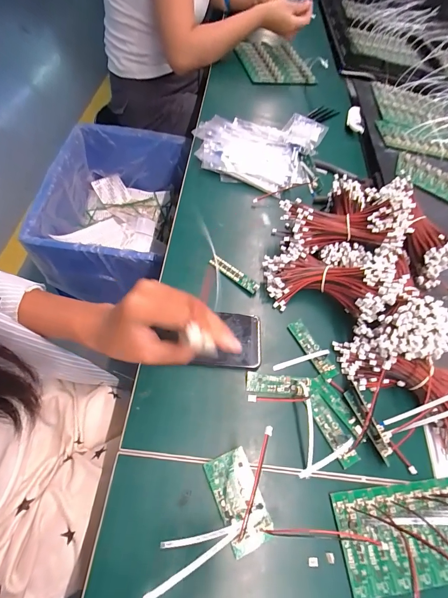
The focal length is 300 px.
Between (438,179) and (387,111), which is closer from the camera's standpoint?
(438,179)

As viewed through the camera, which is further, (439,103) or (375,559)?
(439,103)

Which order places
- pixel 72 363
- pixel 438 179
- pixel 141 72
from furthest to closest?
1. pixel 141 72
2. pixel 438 179
3. pixel 72 363

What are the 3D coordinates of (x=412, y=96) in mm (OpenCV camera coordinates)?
(445, -478, 720)

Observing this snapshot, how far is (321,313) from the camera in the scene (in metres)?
0.420

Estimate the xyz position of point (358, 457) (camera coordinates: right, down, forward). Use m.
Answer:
(0.148, 0.174, 0.335)

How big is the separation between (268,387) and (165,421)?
0.414 feet

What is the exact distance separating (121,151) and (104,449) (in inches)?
28.36

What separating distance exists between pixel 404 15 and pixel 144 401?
1.173 meters

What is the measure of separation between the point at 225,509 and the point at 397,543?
0.172 m

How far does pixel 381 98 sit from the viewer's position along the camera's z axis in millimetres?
679

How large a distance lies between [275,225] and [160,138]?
1.529ft

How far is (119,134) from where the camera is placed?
780 millimetres

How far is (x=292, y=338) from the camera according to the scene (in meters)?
0.400

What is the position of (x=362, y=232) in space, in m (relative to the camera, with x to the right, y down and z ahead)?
(0.192, -0.092, 0.421)

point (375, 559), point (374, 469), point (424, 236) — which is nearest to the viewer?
point (375, 559)

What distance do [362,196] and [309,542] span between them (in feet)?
1.442

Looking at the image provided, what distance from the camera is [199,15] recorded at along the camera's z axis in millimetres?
762

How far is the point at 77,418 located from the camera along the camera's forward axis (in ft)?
1.459

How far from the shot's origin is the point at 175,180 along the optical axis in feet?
2.853

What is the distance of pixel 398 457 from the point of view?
13.41 inches

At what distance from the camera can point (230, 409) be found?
0.344 metres

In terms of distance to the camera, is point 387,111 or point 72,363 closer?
point 72,363
